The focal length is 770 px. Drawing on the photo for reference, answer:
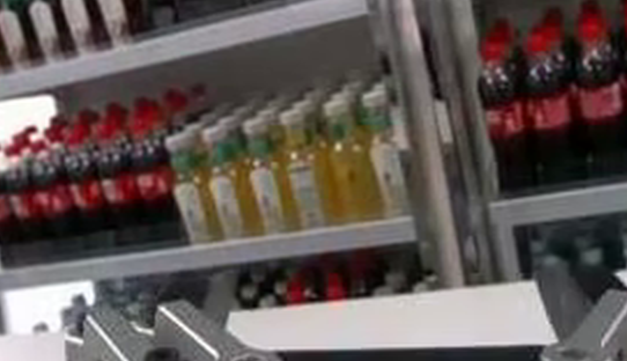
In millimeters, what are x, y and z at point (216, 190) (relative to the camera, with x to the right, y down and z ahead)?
(-160, 15, 1310)

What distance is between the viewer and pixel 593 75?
1.057 metres

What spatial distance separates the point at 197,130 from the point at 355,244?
358 mm

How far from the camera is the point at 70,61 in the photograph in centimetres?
137.0

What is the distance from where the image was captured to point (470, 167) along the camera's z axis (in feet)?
3.746

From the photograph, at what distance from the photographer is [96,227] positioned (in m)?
1.429

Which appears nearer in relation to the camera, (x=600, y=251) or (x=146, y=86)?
(x=600, y=251)

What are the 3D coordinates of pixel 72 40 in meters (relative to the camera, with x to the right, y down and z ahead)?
(-0.428, -0.252, 1.388)

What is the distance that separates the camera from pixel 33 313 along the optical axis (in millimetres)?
2388

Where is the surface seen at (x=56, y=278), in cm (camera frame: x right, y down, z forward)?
(-46.6, 17.6, 145.9)

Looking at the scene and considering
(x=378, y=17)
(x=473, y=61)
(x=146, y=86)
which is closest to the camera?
(x=378, y=17)

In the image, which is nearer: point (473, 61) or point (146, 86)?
point (473, 61)

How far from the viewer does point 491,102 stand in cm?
110.4

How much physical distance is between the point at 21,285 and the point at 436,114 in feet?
2.922

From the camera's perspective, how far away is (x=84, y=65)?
1364mm

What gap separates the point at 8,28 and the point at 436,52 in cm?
79.1

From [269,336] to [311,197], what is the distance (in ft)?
1.809

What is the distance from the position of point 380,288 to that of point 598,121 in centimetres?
48.3

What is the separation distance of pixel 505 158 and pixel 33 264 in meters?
0.897

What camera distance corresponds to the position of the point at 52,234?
1.470 m

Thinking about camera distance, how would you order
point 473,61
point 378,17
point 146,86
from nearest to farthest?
point 378,17 < point 473,61 < point 146,86

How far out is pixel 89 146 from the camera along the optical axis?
1.411 m
